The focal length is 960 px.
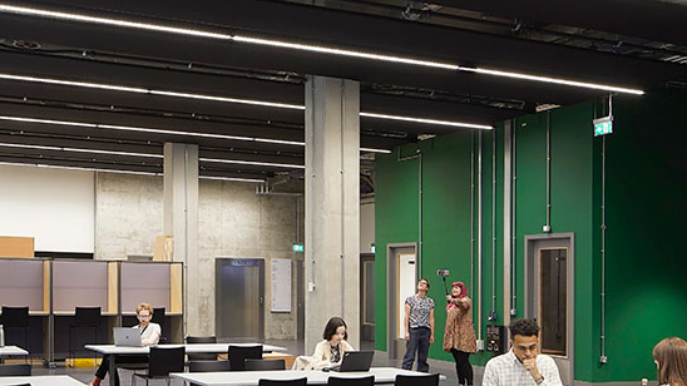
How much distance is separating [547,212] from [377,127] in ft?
11.6

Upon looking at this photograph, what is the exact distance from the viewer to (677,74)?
12371 mm

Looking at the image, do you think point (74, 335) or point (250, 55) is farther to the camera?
point (74, 335)

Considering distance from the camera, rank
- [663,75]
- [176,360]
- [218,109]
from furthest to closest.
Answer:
[218,109]
[663,75]
[176,360]

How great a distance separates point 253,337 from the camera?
25949mm

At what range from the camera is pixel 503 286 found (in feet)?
51.8

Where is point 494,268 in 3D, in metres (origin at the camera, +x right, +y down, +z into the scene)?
(2.55, 1.28, 16.04)

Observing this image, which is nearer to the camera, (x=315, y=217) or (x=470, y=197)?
(x=315, y=217)

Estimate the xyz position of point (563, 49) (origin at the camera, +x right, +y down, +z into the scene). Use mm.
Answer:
(2632, -1709, 11484)

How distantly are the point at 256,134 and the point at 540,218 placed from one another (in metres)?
5.86

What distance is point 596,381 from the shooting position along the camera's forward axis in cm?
1401

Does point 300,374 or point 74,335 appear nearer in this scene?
point 300,374

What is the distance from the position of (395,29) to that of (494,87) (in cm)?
316

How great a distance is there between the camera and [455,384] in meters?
14.6

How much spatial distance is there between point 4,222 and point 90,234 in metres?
2.16

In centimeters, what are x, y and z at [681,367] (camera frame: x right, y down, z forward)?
(188, 97, 525)

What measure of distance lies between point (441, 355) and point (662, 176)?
5.07 m

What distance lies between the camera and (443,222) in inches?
688

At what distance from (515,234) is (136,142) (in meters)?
8.50

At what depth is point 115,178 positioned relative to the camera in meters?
25.4

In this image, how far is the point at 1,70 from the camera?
42.1 ft

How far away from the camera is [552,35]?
40.0 feet

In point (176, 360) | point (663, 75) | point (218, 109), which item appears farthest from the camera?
point (218, 109)
